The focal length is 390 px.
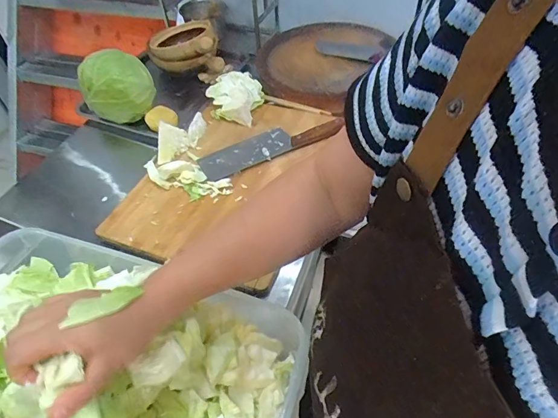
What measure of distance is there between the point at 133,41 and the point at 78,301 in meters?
1.355

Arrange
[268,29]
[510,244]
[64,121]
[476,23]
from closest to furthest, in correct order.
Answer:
[510,244], [476,23], [268,29], [64,121]

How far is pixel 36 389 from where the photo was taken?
0.312m

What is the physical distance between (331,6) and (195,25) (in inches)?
15.26

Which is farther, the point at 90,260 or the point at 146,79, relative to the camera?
the point at 146,79

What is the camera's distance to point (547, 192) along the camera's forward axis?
6.11 inches

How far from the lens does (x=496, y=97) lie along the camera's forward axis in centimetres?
19.3

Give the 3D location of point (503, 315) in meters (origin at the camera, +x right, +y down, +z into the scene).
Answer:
(0.096, 0.046, 0.167)

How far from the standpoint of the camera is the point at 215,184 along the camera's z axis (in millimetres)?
723

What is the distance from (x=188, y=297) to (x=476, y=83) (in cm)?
29.1

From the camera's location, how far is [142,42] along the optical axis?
1.481 meters

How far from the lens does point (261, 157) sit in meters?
0.763

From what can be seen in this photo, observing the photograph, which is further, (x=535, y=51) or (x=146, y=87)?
(x=146, y=87)

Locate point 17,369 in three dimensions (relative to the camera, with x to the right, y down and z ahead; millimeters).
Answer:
(-205, 126, 304)

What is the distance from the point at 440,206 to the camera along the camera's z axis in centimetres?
21.6

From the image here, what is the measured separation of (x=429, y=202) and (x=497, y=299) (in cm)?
6.7

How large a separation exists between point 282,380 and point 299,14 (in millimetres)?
999

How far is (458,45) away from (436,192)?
8.7cm

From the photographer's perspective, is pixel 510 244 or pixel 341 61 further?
pixel 341 61

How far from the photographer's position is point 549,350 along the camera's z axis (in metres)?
0.150

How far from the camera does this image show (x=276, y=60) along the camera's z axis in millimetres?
1000

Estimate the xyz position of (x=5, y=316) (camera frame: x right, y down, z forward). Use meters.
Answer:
(-0.276, 0.108, 0.392)

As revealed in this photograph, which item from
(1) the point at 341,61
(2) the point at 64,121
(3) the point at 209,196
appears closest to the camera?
(3) the point at 209,196
